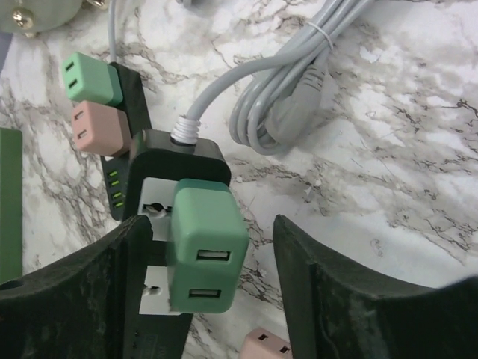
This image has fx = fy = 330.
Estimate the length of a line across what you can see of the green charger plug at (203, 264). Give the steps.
Real size ≈ 6.1 cm
Edge pixels: (197, 312), (216, 182)
Size in pixels = √((216 − 197)² + (312 − 182)²) = 131 px
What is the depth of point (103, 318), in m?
0.089
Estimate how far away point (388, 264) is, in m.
0.218
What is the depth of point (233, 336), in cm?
27.2
